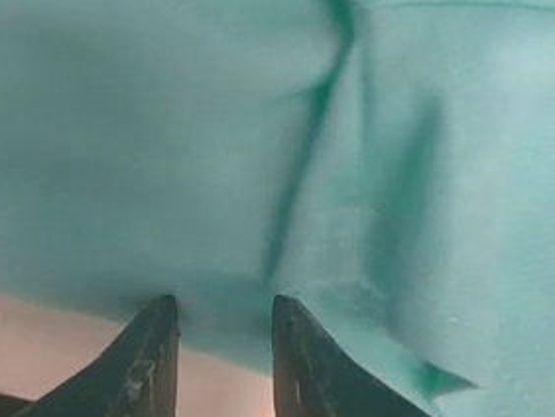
Q: depth of pixel x=365, y=34
A: 15.6 centimetres.
Q: Quick one: depth of pixel x=4, y=156?
A: 14.7 centimetres.
Q: Tell me the distance from the camera to pixel x=392, y=368.
A: 16.5 centimetres.
Q: Compute the depth of pixel x=367, y=337 in camera coordinates.
A: 16.3 centimetres.
Q: Pixel x=4, y=75 closer than 9 centimetres to the lens?
A: No.
Q: Tell me how far into the scene pixel x=522, y=130 sits, measured from the camera.
A: 16.5 centimetres.
Q: What's the depth to pixel x=455, y=101?
A: 15.7 centimetres.
